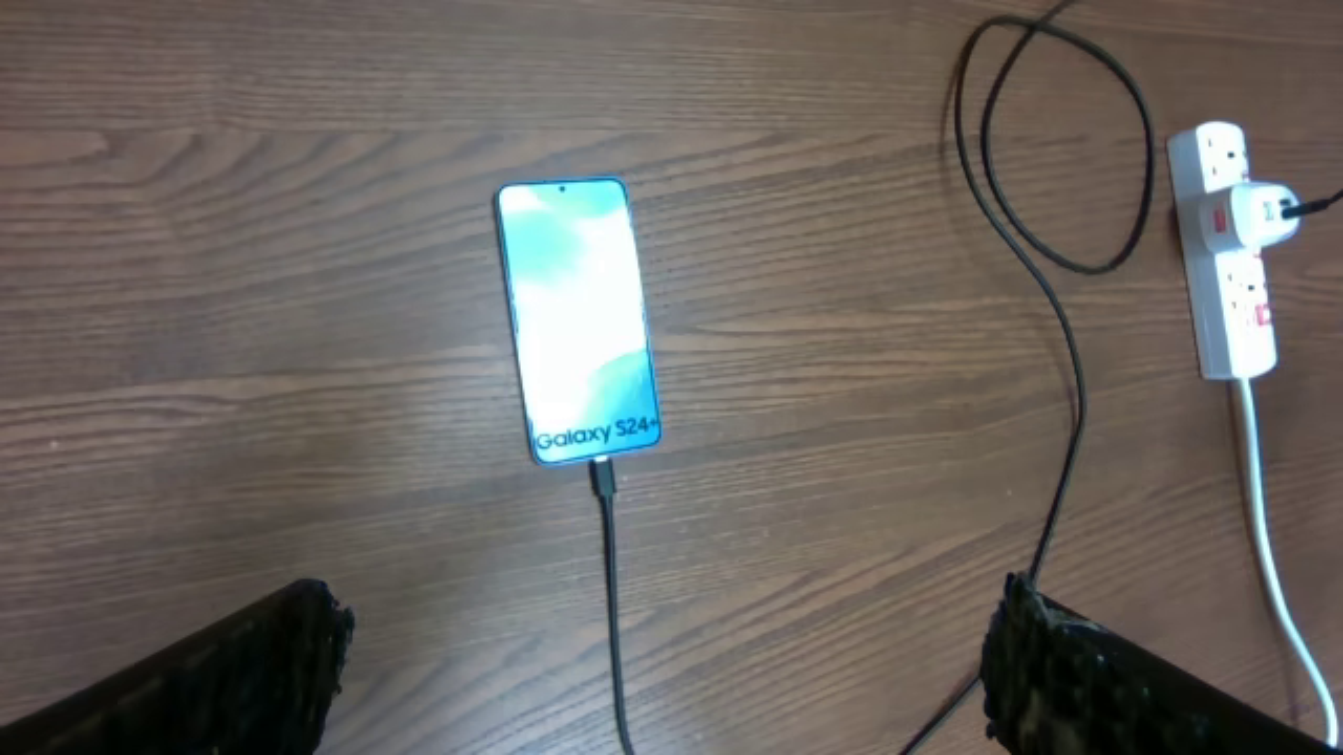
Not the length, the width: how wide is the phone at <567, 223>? Best guess: 7.5 cm.
